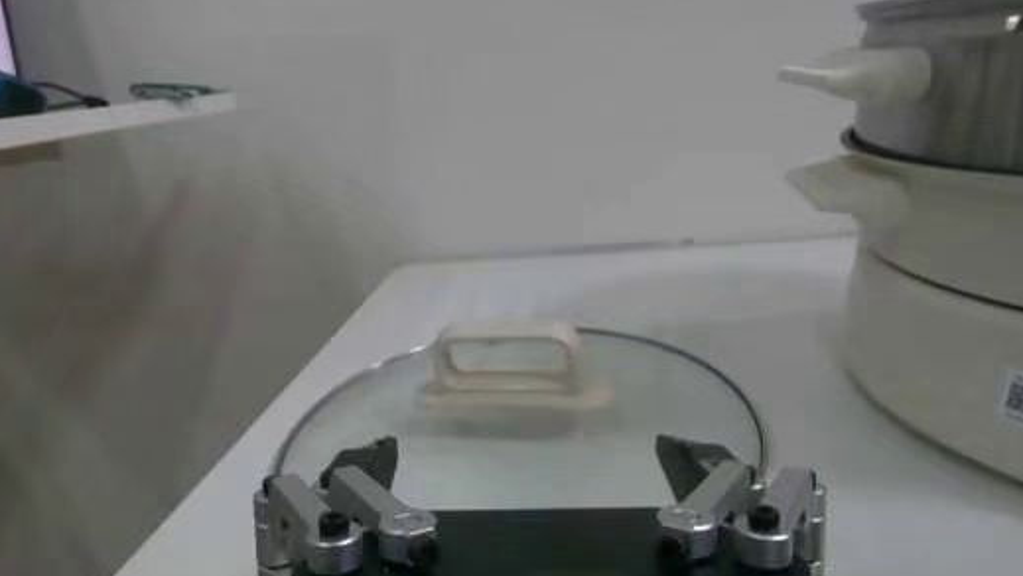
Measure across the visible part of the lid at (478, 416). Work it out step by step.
Physical size ≈ 28.7 cm
Edges: (306, 416), (755, 416)
Size in the image = 755 − 306 = 449 px
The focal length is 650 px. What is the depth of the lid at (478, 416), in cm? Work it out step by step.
Depth = focal length × physical size ÷ size in the image = 650 × 28.7 ÷ 449 = 41.5 cm
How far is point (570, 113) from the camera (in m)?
0.672
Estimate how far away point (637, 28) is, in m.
0.634
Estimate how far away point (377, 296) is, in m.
0.657
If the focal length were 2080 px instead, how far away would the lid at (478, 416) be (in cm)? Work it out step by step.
Depth = focal length × physical size ÷ size in the image = 2080 × 28.7 ÷ 449 = 133.0 cm
